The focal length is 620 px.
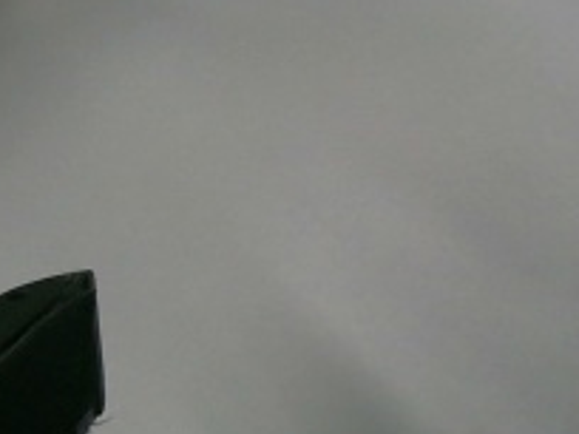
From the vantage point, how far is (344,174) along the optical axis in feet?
0.697

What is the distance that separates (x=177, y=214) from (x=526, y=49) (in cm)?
14.0

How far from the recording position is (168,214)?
22.7 centimetres

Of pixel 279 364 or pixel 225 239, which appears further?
pixel 225 239

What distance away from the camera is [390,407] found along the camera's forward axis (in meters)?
0.158

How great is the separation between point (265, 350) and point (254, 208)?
55mm

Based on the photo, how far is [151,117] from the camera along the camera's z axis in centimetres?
26.5

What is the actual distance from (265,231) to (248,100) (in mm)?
68

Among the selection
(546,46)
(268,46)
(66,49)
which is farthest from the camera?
(66,49)

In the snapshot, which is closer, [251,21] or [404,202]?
[404,202]

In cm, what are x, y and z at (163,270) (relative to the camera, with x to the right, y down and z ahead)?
(-4.2, 1.8, 21.2)

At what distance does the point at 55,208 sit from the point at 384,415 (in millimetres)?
158

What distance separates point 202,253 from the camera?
211mm

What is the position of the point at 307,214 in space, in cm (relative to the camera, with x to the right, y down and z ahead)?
(0.7, -0.1, 20.7)

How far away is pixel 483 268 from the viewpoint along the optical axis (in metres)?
0.173

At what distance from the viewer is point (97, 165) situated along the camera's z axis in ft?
0.843

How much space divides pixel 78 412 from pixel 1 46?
1.028ft

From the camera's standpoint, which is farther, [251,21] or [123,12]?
[123,12]

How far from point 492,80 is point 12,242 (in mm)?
189

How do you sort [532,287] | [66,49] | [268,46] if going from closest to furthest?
[532,287]
[268,46]
[66,49]

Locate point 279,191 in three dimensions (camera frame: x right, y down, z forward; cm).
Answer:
(-0.3, -0.9, 21.7)

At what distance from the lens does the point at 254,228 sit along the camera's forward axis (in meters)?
0.211

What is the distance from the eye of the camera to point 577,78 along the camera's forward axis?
0.206m
